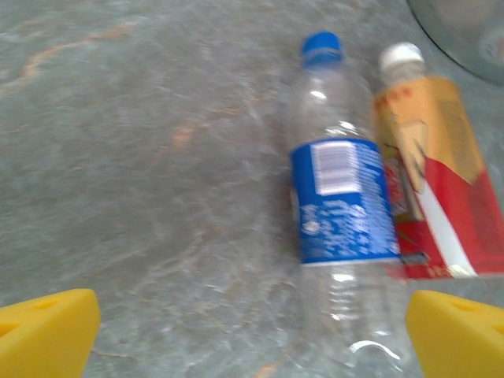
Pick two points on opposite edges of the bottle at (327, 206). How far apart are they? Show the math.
Physical size ≈ 5.8 cm
Edge pixels: (295, 210), (387, 201)
Apparent size = √((387 - 295)² + (210 - 201)²) = 92 px
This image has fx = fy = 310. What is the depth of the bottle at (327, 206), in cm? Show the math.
Depth = focal length · physical size / apparent size = 310 · 5.8 / 92 = 19.5 cm
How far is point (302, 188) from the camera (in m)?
0.197
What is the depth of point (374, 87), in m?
0.286
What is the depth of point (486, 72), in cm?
33.2
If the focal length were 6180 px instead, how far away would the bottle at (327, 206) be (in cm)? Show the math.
Depth = focal length · physical size / apparent size = 6180 · 5.8 / 92 = 389.6 cm
